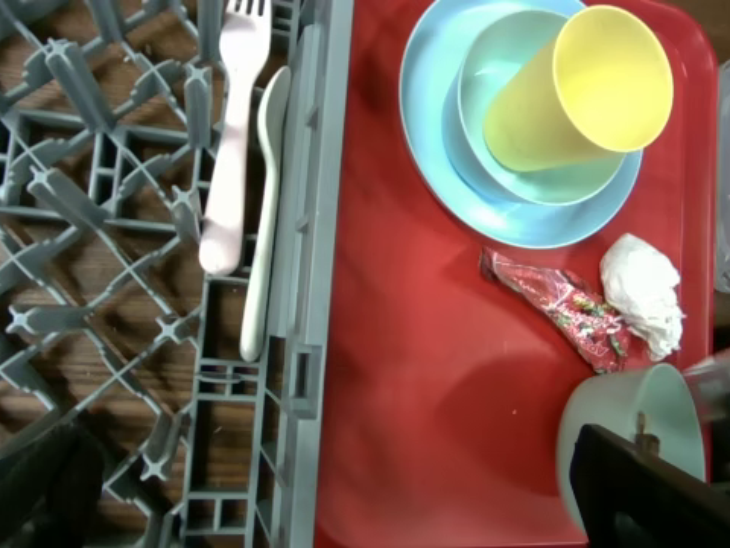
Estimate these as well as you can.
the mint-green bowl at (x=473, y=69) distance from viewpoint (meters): 0.308
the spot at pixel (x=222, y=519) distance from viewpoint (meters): 0.270
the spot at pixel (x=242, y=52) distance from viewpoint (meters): 0.254
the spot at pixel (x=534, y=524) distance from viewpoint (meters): 0.330
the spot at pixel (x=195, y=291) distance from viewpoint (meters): 0.278
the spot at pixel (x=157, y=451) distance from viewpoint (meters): 0.240
